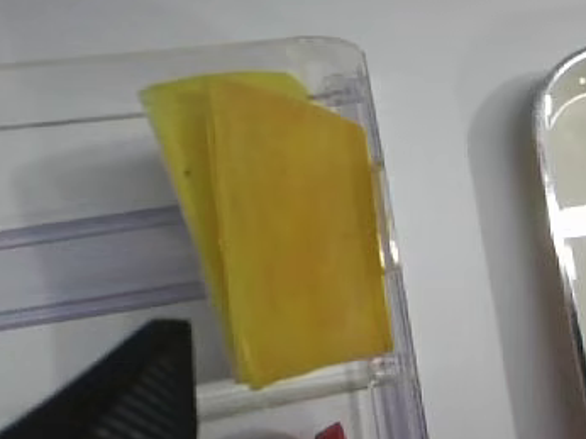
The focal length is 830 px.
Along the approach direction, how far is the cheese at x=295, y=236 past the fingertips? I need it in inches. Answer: Around 4.6 in to go.
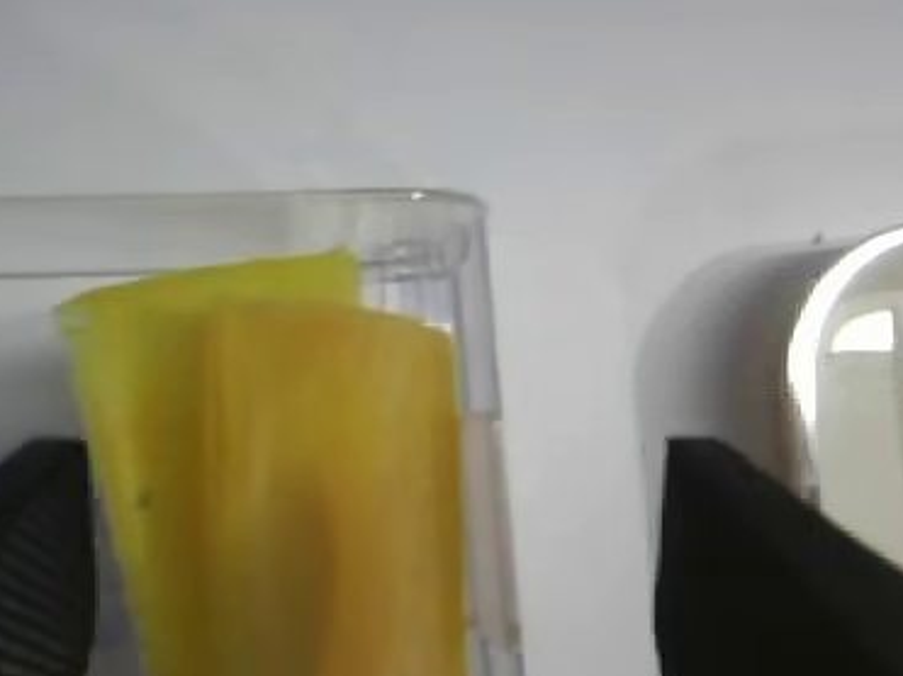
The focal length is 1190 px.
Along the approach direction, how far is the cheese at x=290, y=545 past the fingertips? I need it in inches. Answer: Around 1.0 in to go.
